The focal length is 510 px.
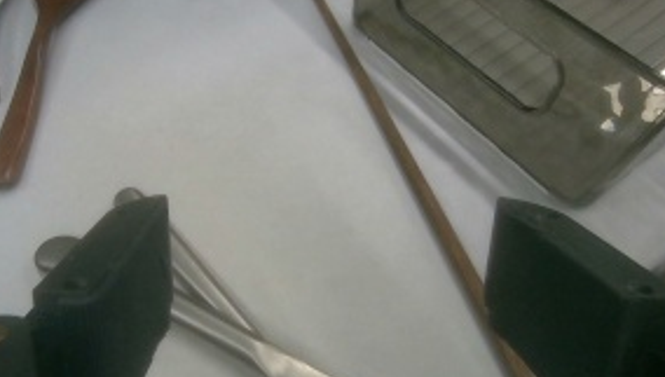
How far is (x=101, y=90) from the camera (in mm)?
252

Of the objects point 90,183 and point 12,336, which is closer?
point 12,336

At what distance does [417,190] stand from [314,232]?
0.05 meters

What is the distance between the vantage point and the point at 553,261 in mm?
84

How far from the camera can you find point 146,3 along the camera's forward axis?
285mm

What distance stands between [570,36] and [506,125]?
0.06 meters

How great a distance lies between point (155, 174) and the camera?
227mm

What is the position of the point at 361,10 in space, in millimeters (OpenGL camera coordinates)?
(14, 90, -263)

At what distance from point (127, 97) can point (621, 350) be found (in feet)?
0.78

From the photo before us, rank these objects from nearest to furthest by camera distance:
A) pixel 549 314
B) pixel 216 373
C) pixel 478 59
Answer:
pixel 549 314 → pixel 216 373 → pixel 478 59

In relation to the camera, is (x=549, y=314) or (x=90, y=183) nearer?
(x=549, y=314)

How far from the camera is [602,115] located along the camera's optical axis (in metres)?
0.18

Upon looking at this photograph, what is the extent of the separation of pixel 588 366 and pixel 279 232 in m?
0.15

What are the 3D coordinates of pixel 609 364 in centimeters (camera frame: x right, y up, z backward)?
(3.8, -2.4, -7.4)

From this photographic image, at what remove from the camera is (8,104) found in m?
0.25

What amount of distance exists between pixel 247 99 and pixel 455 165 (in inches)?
4.10

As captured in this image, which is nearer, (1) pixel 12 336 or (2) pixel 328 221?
(1) pixel 12 336

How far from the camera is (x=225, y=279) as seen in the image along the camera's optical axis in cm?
20.3

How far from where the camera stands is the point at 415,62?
0.820 feet

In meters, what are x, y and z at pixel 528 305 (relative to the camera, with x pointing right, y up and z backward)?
(0.033, -0.020, -0.091)

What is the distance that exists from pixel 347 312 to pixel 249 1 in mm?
186

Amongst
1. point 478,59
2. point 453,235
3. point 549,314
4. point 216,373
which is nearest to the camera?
point 549,314

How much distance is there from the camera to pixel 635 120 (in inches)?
6.92
